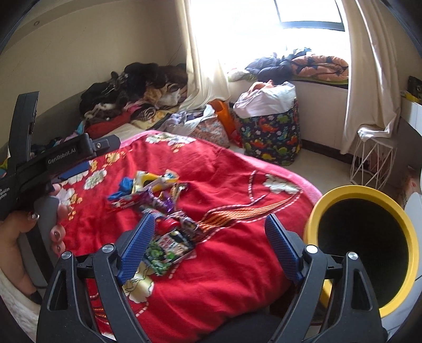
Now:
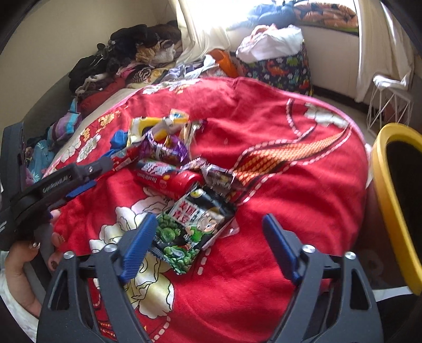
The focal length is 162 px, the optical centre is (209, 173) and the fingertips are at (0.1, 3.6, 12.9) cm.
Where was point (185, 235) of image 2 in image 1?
[165, 255]
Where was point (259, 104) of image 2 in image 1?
[231, 173]
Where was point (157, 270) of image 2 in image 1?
[145, 273]
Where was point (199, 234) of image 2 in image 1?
[172, 255]
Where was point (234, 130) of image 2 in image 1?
[206, 194]
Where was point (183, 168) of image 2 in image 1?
[169, 216]
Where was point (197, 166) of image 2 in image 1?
[178, 216]
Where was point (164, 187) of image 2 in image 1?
[156, 226]
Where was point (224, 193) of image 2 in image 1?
[191, 235]
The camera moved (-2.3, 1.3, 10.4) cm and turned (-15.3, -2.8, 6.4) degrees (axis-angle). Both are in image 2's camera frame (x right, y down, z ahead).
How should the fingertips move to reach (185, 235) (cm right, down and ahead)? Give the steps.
In image 1: (165, 255)
Lens distortion: too large to triangulate
Estimated depth ≈ 12.4 cm
Right of the camera ≈ -2.0 cm
Down from the camera ≈ 5.1 cm
Offset = (right, down, depth) - fingertips = (-2.0, 5.1, 12.4) - (0.1, 3.6, 12.9) = (-2.1, 1.5, -0.5) cm
Between the fingers? maybe
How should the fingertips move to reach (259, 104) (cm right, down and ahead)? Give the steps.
In image 1: (231, 173)
Lens distortion: too large to triangulate
Estimated depth ≈ 24.6 cm
Right of the camera ≈ 8.4 cm
Down from the camera ≈ -11.6 cm
Offset = (right, down, depth) - fingertips = (8.4, -11.6, 24.6) - (0.1, 3.6, 12.9) = (8.3, -15.2, 11.7) cm
Between the fingers? no
